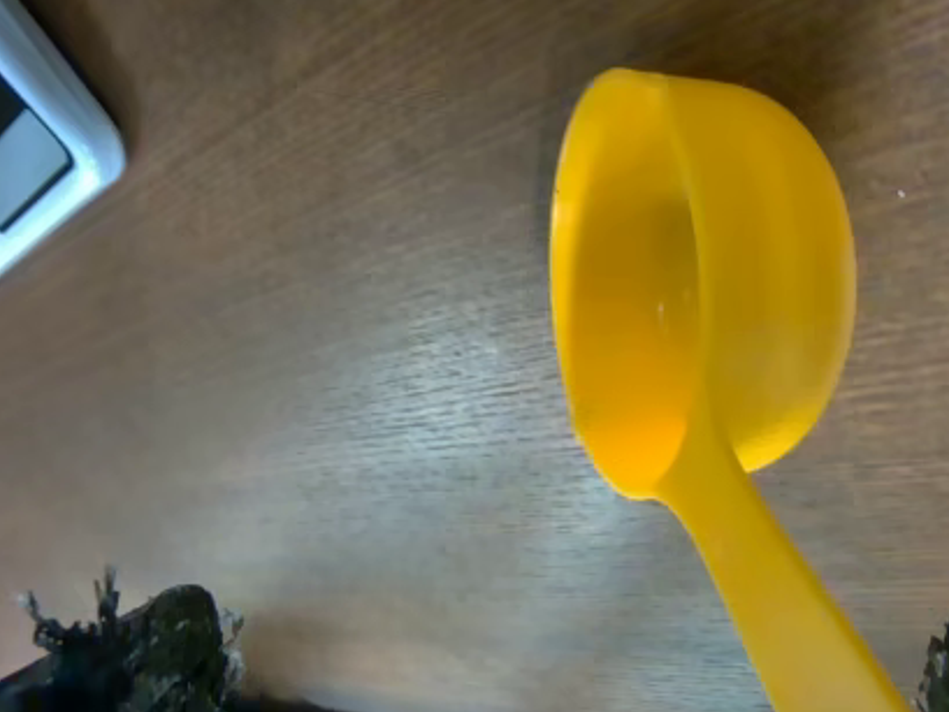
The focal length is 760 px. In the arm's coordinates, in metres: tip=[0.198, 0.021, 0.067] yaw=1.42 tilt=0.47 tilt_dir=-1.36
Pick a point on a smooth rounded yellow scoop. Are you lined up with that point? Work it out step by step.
Smooth rounded yellow scoop: at (704, 267)
Going straight down, the gripper lands at: (754, 334)
Offset right in the image: about 0.002 m
Offset up in the image: about 0.037 m
Image right, in the arm's axes = (cos(yaw), sin(yaw)) = (cos(1.42), sin(1.42)) = (0.150, 0.989)
Image up, in the arm's axes = (-sin(yaw), cos(yaw)) = (-0.989, 0.150)
Move = offset right * image right + offset up * image up = 0.002 * (0.150, 0.989) + 0.037 * (-0.989, 0.150) = (-0.036, 0.008) m
Goal = tip + move = (0.198, 0.021) + (-0.036, 0.008) = (0.162, 0.029) m
Length of the move = sqrt((-0.036)^2 + 0.008^2) = 0.037 m
Lined up (within 0.02 m)? 0.037 >= 0.02, so no
